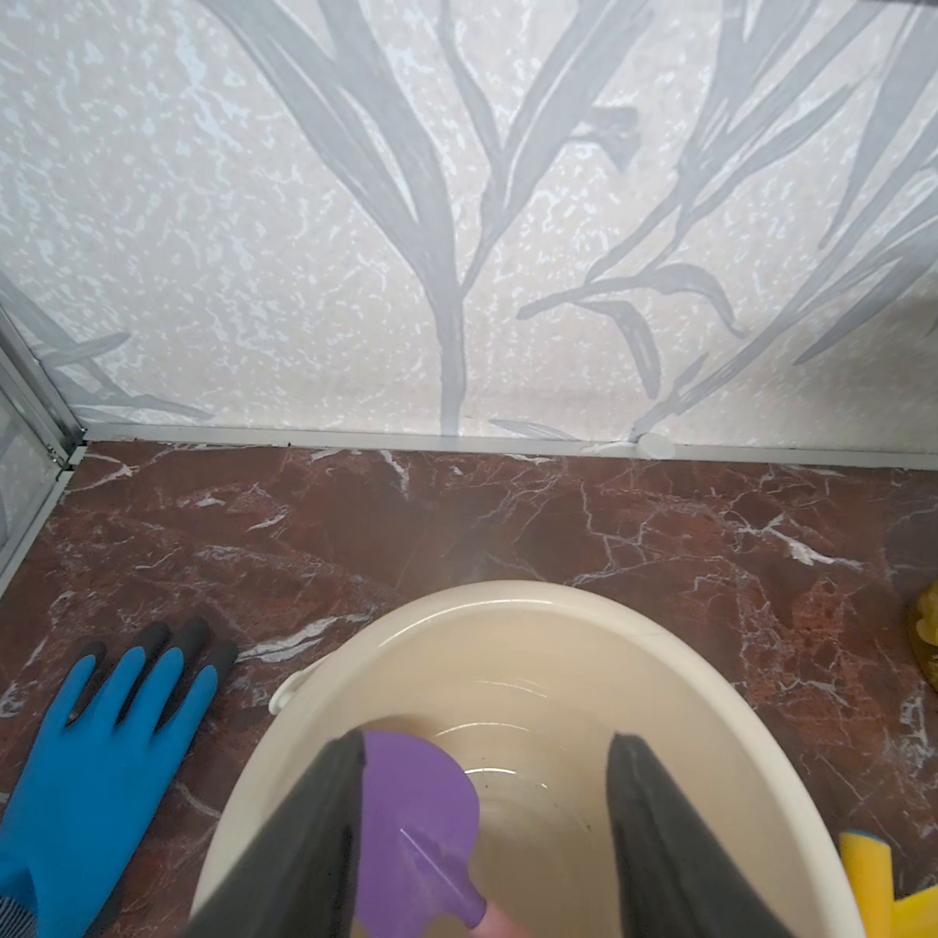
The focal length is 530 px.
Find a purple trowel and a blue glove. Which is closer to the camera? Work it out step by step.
Purple trowel: pixel (417, 812), depth ≈ 24.7 cm
Blue glove: pixel (99, 771), depth ≈ 31.0 cm
Depths: 24.7 < 31.0
Closer: purple trowel
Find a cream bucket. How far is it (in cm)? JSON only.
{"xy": [544, 596], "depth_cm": 23.5}
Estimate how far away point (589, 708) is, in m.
0.28
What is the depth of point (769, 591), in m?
0.46
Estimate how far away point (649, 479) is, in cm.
52.4
